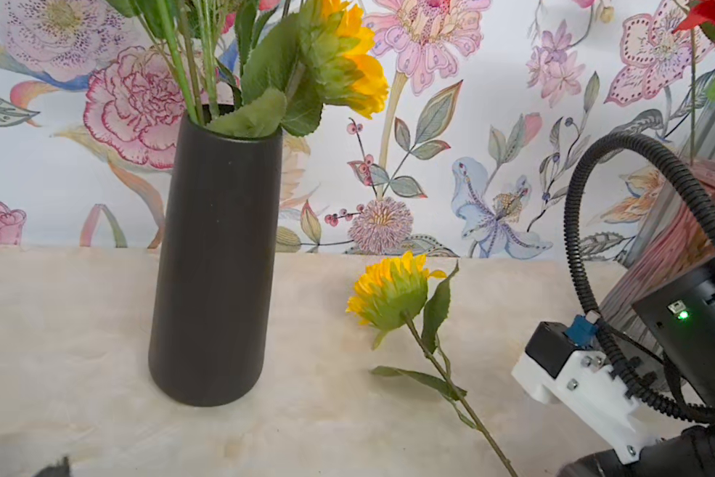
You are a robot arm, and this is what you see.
Prompt: How wide is the black vase located at (227, 173), for grasping purposes?
Response: About 8.1 centimetres.

